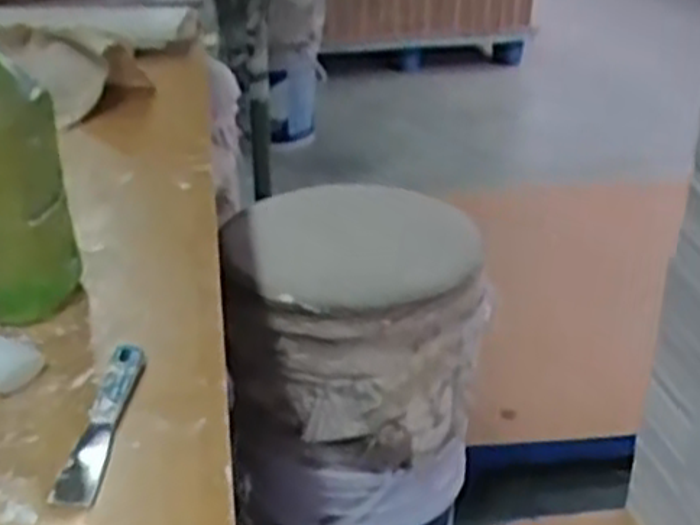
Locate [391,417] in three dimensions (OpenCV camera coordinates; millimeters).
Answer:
(45, 169, 1080)

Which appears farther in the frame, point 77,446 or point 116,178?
point 116,178

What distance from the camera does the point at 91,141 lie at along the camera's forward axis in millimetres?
959

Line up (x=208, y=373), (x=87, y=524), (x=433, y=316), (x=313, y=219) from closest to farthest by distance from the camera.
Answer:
(x=87, y=524) → (x=208, y=373) → (x=433, y=316) → (x=313, y=219)

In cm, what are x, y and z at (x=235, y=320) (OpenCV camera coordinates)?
(-12.7, 6.4, 109.9)

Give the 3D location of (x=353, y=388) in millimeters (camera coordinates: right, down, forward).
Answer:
(4, 137, 1075)

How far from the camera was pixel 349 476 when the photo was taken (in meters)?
1.14

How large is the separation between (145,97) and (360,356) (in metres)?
0.36

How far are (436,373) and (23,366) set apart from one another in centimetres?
55.0

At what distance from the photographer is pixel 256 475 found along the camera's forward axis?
119.0cm

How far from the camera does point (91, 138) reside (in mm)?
971

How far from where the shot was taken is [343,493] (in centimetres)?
115.5

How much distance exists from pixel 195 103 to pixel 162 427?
0.52 m

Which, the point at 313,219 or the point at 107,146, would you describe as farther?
the point at 313,219

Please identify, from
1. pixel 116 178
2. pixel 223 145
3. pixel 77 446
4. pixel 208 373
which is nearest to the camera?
pixel 77 446

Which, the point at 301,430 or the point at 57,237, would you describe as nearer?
the point at 57,237

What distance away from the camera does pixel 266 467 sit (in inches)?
46.35

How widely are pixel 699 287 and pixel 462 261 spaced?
292 mm

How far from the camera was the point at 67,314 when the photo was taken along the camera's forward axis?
0.71 meters

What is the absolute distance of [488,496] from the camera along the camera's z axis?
1.63 meters

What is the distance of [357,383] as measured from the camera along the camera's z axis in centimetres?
107.2

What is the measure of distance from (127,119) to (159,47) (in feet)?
0.74

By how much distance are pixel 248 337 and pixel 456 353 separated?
0.23 meters
